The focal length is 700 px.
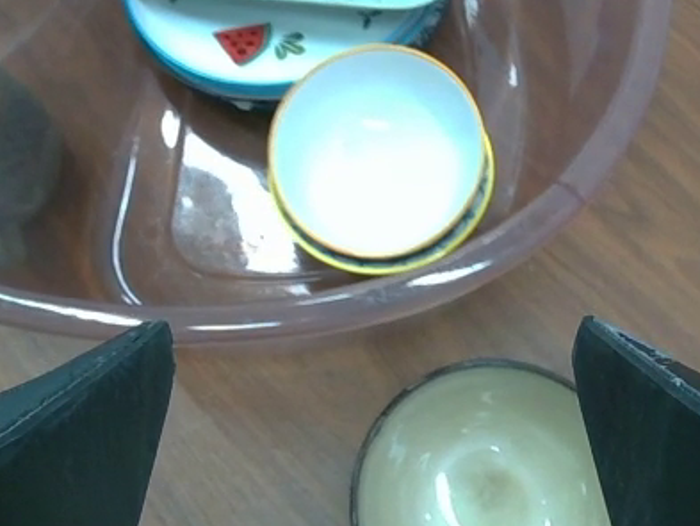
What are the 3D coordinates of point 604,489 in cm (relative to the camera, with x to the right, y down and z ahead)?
(4.7, 4.2, 12.8)

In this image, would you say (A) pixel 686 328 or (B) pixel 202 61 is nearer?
(A) pixel 686 328

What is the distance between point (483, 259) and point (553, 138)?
0.208 metres

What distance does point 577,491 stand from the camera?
321 mm

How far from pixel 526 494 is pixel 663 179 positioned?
0.213 meters

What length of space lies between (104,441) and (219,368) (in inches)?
11.62

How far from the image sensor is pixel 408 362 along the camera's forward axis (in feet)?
1.302

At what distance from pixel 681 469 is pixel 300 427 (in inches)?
12.21

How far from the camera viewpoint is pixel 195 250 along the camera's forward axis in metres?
0.431

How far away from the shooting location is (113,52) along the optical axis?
1.595 ft

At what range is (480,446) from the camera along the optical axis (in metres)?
0.345

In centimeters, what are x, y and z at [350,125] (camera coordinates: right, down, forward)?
(0.0, -7.3, 37.3)

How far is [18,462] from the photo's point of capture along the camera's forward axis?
0.290ft

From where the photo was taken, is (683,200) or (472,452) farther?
(683,200)

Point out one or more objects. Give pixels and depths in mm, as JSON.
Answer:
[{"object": "plastic bin", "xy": [631, 45], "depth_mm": 271}, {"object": "yellow-rimmed bowl", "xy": [382, 152], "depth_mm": 372}]

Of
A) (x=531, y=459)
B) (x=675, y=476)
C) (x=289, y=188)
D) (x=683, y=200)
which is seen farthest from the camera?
(x=683, y=200)

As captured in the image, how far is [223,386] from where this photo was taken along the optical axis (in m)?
0.402

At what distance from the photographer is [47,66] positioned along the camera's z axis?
48.9 centimetres
